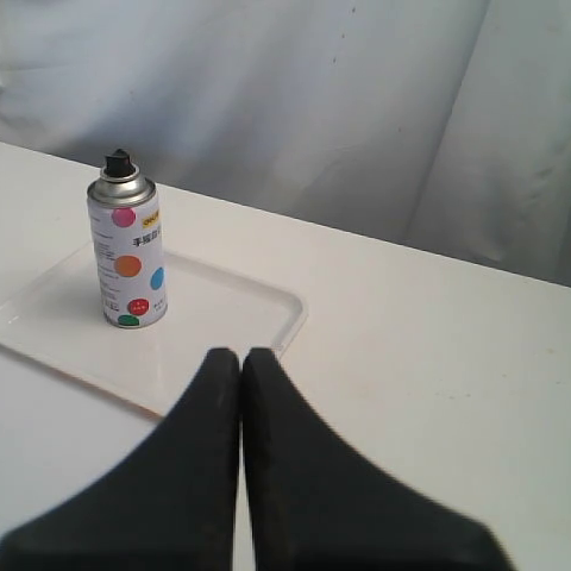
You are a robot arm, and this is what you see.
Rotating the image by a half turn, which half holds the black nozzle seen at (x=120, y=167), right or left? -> right
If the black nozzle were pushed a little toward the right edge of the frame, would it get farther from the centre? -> no
